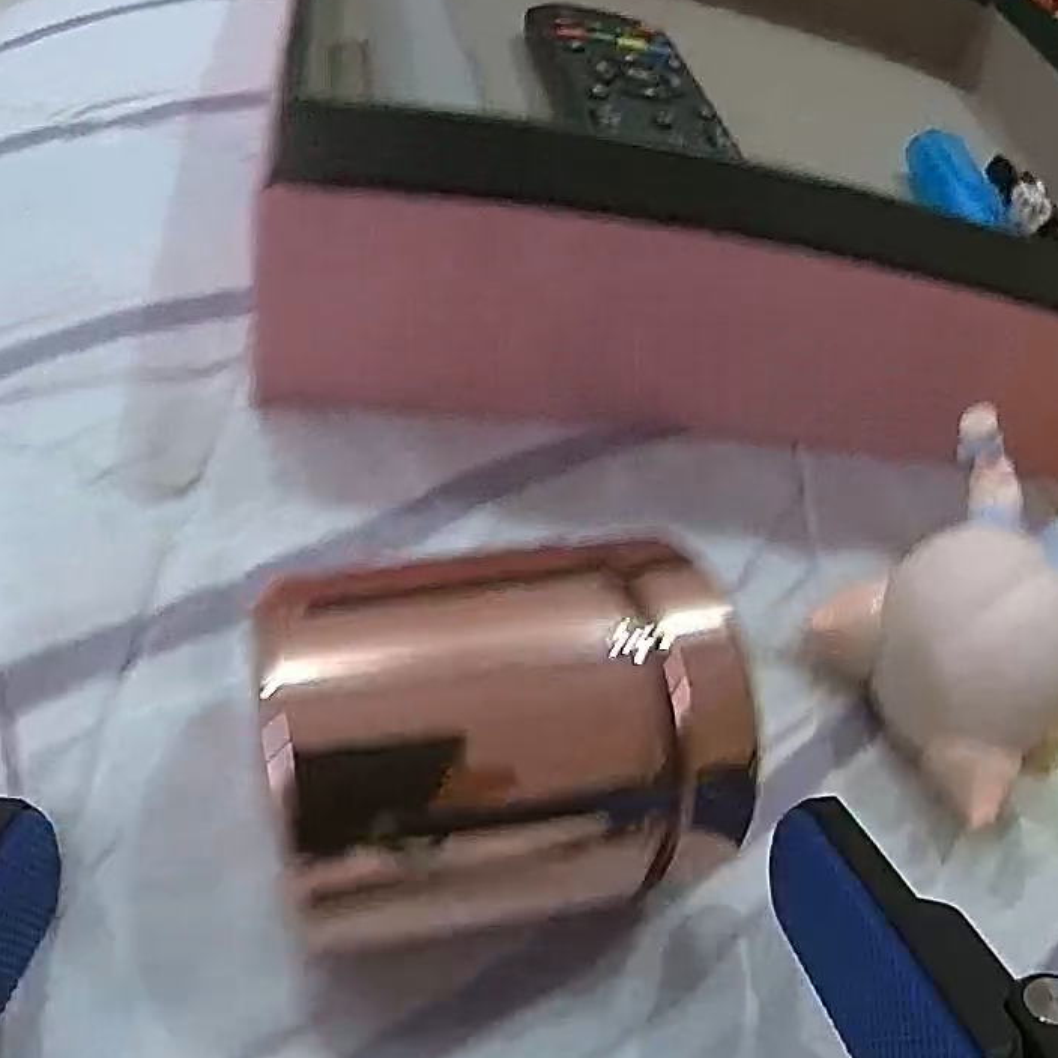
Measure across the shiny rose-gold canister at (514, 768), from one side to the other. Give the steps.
Real span: about 4.1 cm
Opposite edges: (485, 552), (535, 920)
Apparent span = sqrt((535 - 485)^2 + (920 - 552)^2) = 371 px
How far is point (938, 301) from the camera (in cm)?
14.0
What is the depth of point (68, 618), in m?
0.128
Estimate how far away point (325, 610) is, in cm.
9.5
